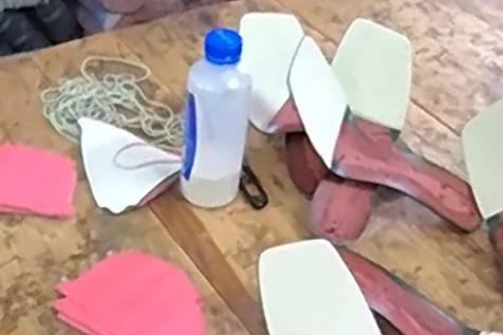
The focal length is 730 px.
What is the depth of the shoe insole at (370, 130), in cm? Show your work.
Edge pixels: (376, 23), (463, 231)
Real span ≈ 22.1 cm
Span in the image = sqrt((463 - 376)^2 + (231 - 23)^2) = 225 px
Distance = focal length * real span / span in the image = 730 * 22.1 / 225 = 71.7 cm
